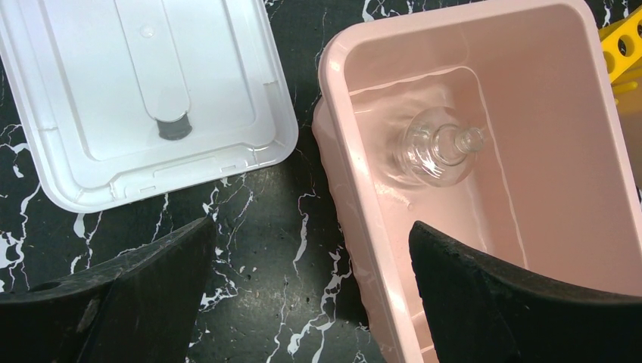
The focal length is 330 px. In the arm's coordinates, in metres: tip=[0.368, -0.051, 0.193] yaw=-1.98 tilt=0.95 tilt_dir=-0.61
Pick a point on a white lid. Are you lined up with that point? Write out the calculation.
White lid: at (121, 66)
Spot straight below the gripper: (267, 212)
Error right in the picture ≈ -0.131 m
Error up in the picture ≈ 0.132 m
Picture right, in the arm's axes = (cos(yaw), sin(yaw)) = (cos(-1.98), sin(-1.98)) = (-0.398, -0.917)
Picture up, in the arm's axes = (-sin(yaw), cos(yaw)) = (0.917, -0.398)
Move = error right × picture right + error up × picture up = -0.131 × (-0.398, -0.917) + 0.132 × (0.917, -0.398) = (0.173, 0.068) m
Goal = tip + move = (0.368, -0.051) + (0.173, 0.068) = (0.541, 0.017) m
Distance to move = √(0.173² + 0.068²) = 0.186 m
Lined up (within 0.02 m)? 0.186 ≥ 0.02, so no
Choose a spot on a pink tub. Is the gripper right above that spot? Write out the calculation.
Pink tub: at (496, 58)
Spot straight below the gripper: (267, 212)
Error right in the picture ≈ 0.195 m
Error up in the picture ≈ 0.138 m
Picture right, in the arm's axes = (cos(yaw), sin(yaw)) = (cos(-1.98), sin(-1.98)) = (-0.398, -0.917)
Picture up, in the arm's axes = (-sin(yaw), cos(yaw)) = (0.917, -0.398)
Move = error right × picture right + error up × picture up = 0.195 × (-0.398, -0.917) + 0.138 × (0.917, -0.398) = (0.049, -0.234) m
Goal = tip + move = (0.368, -0.051) + (0.049, -0.234) = (0.417, -0.285) m
Distance to move = √(0.049² + (-0.234)²) = 0.239 m
Lined up (within 0.02 m)? 0.239 ≥ 0.02, so no
